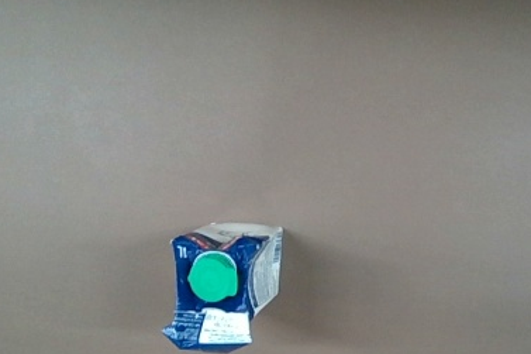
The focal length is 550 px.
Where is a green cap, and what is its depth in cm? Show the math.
Position in the image: (211, 274)
Edge pixels: (212, 251), (212, 302)
Size in the image = 302 - 251 = 51 px
Real size ≈ 3.4 cm
Distance = focal length × real size / size in the image = 550 × 3.4 / 51 = 36.7 cm
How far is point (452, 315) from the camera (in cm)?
55.9
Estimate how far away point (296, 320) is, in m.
0.566
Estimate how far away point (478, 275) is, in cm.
55.7
